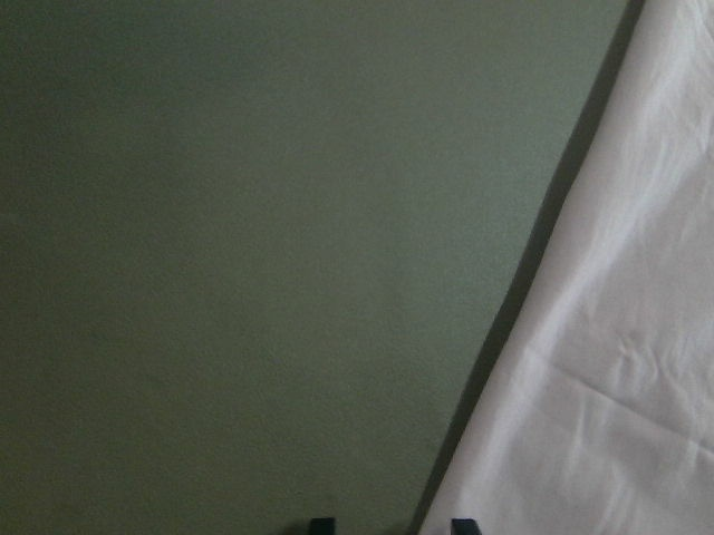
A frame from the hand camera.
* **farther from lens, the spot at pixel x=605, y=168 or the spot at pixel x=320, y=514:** the spot at pixel x=605, y=168
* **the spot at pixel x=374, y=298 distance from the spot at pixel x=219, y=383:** 0.06 metres
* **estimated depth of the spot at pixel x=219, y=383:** 0.15 metres
